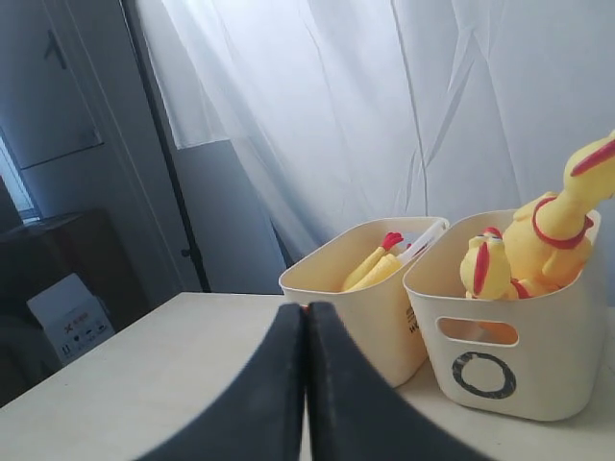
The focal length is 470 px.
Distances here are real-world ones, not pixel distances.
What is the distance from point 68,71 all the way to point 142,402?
1421mm

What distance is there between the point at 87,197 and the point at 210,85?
1.148m

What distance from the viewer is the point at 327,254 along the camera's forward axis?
29.05 inches

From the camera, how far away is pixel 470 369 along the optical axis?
1.620ft

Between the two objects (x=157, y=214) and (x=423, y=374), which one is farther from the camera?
(x=157, y=214)

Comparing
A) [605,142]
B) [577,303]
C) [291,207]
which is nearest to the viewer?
[605,142]

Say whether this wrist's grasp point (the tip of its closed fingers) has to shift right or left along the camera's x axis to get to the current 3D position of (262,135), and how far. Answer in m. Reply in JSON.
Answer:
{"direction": "left", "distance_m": 0.099}

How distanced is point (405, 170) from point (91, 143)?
1399 mm

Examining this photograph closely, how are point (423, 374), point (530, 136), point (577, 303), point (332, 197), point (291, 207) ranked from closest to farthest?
point (577, 303) < point (423, 374) < point (530, 136) < point (332, 197) < point (291, 207)

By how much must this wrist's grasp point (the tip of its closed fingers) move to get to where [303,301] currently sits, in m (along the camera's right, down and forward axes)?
(-0.003, 0.081, 0.466)

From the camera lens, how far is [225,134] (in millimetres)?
1180

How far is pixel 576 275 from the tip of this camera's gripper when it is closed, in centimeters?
43.5

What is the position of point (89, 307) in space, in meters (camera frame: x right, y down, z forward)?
(-0.781, 0.353, 1.725)

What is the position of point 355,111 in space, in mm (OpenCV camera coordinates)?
(94, -188, 903)

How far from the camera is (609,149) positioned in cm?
31.5

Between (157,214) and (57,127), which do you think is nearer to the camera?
(157,214)

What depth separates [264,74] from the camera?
1.011m

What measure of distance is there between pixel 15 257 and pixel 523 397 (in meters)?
1.982

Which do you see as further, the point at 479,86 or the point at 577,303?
the point at 479,86

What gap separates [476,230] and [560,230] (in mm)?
229

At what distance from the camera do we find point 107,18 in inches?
58.83

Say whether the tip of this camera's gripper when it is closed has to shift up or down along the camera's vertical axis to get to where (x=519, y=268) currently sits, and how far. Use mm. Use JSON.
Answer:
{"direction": "down", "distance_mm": 29}

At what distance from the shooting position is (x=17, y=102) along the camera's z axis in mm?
2045

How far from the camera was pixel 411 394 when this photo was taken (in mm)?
570

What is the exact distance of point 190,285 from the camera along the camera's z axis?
181.4 centimetres

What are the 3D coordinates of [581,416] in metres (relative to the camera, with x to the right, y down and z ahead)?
(0.270, 0.202, 0.467)

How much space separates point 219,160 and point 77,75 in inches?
29.50
